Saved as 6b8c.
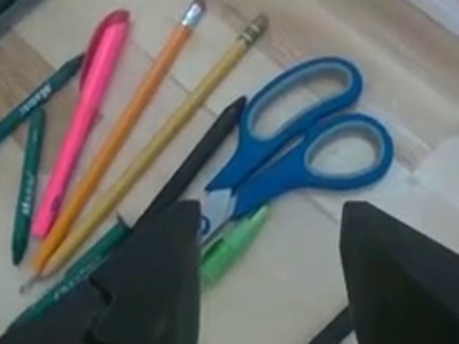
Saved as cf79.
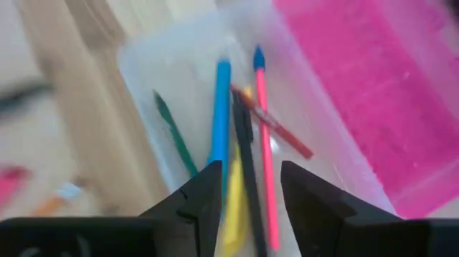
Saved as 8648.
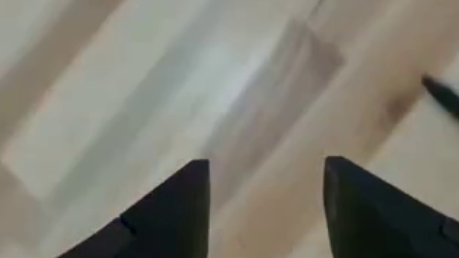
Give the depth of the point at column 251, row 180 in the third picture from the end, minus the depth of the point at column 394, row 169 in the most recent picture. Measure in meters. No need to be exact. 0.07 metres
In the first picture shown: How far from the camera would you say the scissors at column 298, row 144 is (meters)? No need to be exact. approximately 0.33 metres
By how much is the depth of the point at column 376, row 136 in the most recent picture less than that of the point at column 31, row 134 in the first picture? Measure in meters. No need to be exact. 0.09 metres
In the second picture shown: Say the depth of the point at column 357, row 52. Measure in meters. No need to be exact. approximately 0.22 metres
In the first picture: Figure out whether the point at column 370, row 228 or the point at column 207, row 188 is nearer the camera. the point at column 370, row 228
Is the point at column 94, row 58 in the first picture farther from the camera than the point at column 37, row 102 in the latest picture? yes
